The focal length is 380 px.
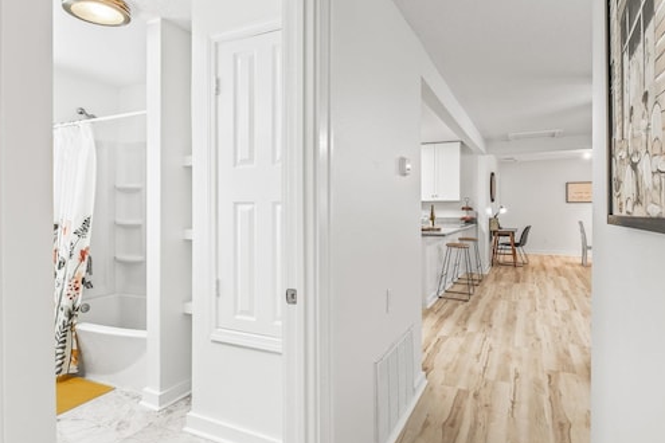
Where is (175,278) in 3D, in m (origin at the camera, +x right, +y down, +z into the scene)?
(-1.06, 0.39, 2.64)

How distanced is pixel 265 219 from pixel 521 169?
30.2 ft

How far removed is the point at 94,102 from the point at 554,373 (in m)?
5.00

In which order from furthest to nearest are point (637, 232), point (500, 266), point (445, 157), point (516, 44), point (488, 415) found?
1. point (500, 266)
2. point (445, 157)
3. point (516, 44)
4. point (488, 415)
5. point (637, 232)

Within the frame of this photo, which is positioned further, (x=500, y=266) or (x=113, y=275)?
(x=500, y=266)

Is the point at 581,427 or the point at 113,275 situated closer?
the point at 581,427

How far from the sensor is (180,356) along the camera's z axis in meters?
2.70

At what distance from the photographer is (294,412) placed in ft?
4.73

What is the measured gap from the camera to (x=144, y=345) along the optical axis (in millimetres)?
2770

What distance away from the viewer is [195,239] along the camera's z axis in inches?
91.0

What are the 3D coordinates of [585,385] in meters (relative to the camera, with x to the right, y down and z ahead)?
(1.85, 1.20, 2.71)

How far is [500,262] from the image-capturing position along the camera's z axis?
27.7 ft

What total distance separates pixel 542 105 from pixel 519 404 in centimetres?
356

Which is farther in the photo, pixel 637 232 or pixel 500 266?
pixel 500 266

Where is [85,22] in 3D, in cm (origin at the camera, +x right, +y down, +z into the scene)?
(-173, -140, 270)

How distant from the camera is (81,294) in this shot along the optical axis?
10.1 ft

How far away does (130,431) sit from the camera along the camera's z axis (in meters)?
2.32

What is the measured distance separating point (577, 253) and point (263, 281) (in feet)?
31.1

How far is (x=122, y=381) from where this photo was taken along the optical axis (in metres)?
2.87

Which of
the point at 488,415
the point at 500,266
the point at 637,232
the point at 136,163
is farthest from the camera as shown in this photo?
the point at 500,266

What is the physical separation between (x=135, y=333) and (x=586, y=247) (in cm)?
843

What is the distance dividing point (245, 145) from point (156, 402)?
177 centimetres

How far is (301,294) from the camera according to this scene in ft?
4.65
